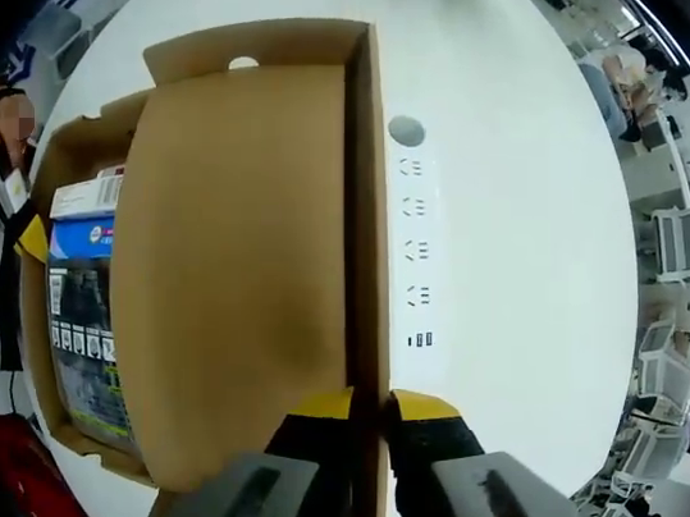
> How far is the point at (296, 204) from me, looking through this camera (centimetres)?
15.1 cm.
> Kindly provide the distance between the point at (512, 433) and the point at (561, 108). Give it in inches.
22.2 in.
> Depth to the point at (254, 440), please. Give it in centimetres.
13.4 cm.
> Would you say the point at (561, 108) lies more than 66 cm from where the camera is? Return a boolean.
False
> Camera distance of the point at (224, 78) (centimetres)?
15.7 cm.
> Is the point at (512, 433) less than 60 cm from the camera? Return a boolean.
True
